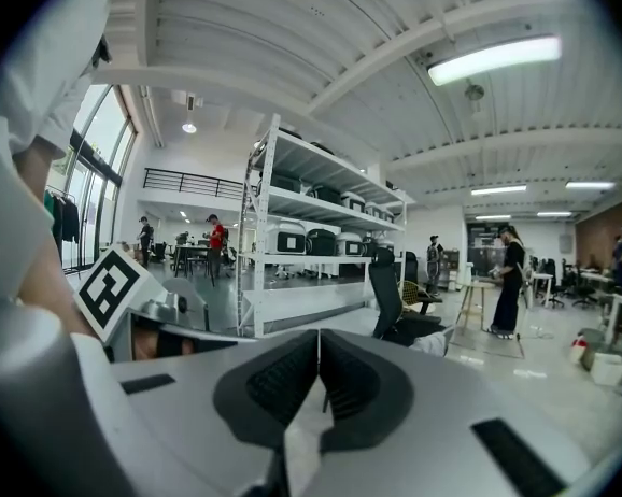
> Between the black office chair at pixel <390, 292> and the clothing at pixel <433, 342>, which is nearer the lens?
The clothing.
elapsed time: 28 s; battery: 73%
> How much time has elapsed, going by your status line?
28 seconds
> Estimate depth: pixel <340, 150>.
7.6 feet.
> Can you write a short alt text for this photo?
A fisheye view past a dark gripper into a bright workspace with tall white shelves and several people.
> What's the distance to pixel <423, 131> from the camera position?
5.8 feet.
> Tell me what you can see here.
I see my gripper's dark jaws in front, a black-and-white square marker on the left, a white rack holding cases, office chairs, and people standing around a large white room with big windows.
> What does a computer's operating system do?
It manages the computer's hardware and lets other programs run on it.
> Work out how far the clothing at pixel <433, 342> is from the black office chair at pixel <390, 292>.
3.1 feet.
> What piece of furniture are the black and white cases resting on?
The white shelving unit
